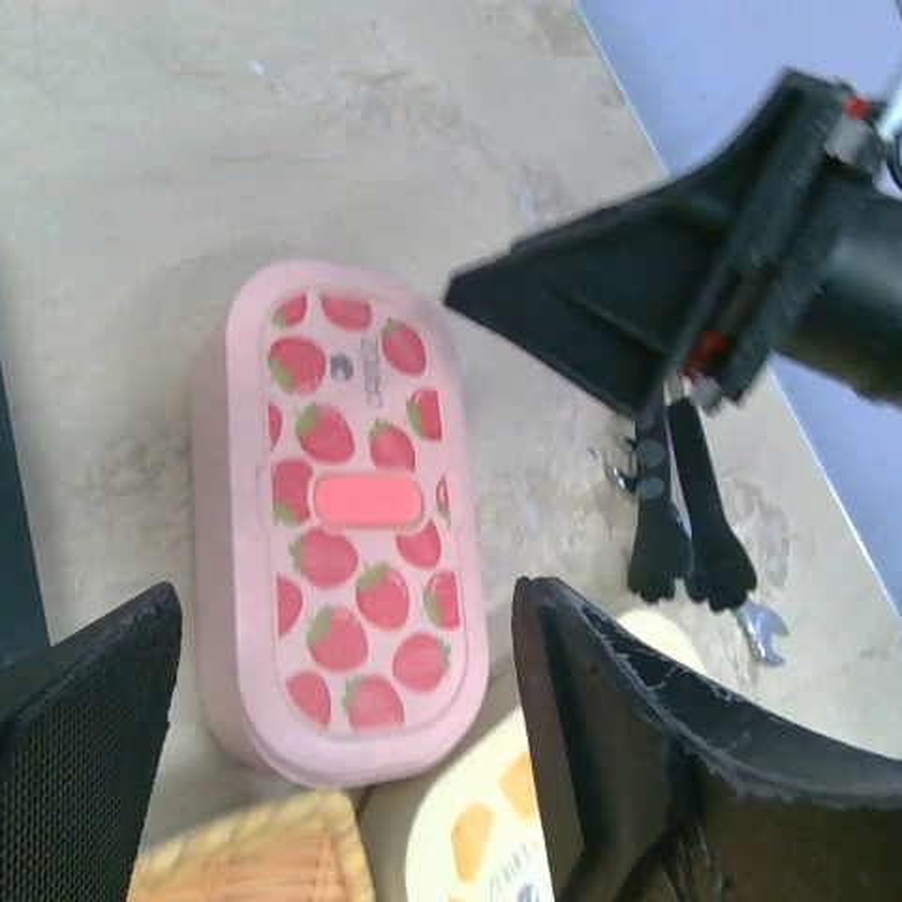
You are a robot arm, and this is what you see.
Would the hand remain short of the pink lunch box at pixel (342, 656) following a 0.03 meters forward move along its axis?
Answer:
yes
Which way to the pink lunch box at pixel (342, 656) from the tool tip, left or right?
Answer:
left
